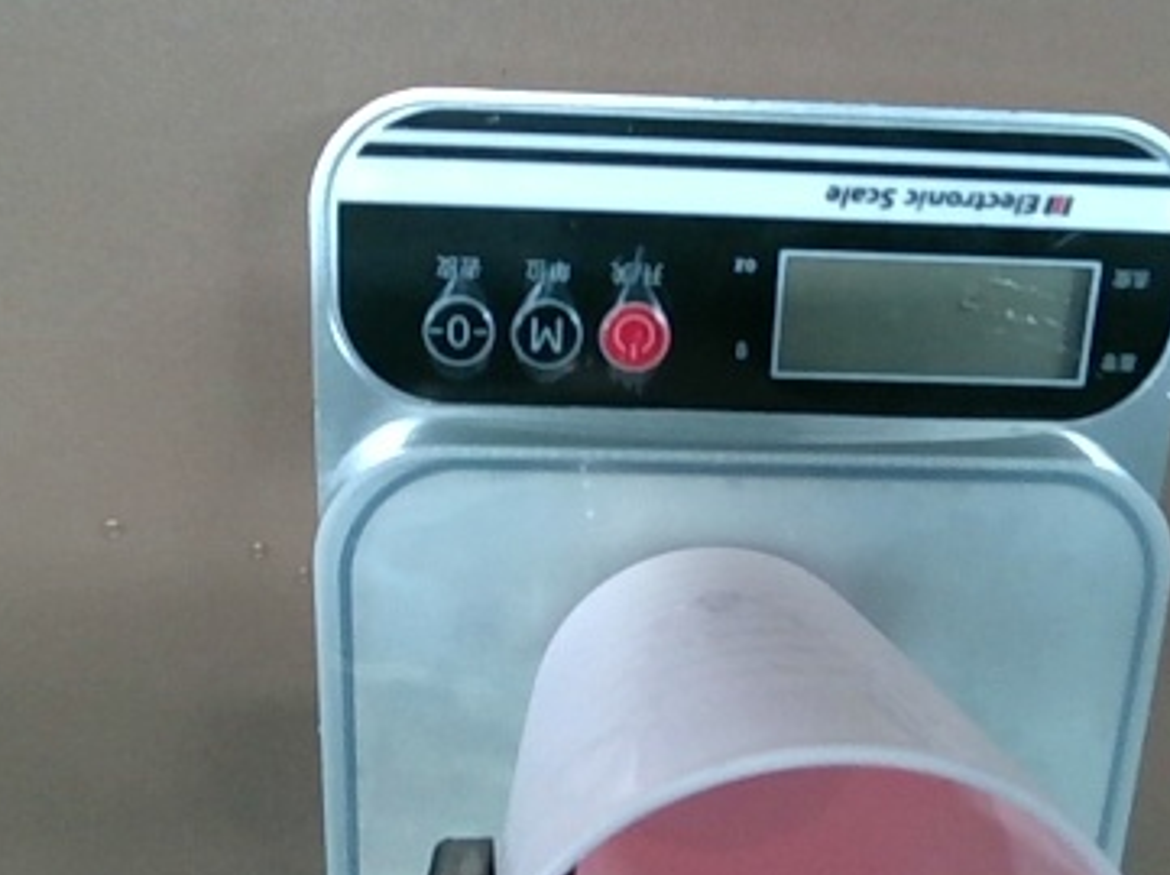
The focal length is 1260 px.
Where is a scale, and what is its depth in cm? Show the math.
Position in the image: (870, 348)
Edges: (322, 526), (1165, 526)
Apparent size = 1165 - 322 = 843 px
Physical size ~ 15.0 cm
Depth = focal length * physical size / apparent size = 1260 * 15.0 / 843 = 22.4 cm
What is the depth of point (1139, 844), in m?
0.271
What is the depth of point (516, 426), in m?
0.215
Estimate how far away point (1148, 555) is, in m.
0.228
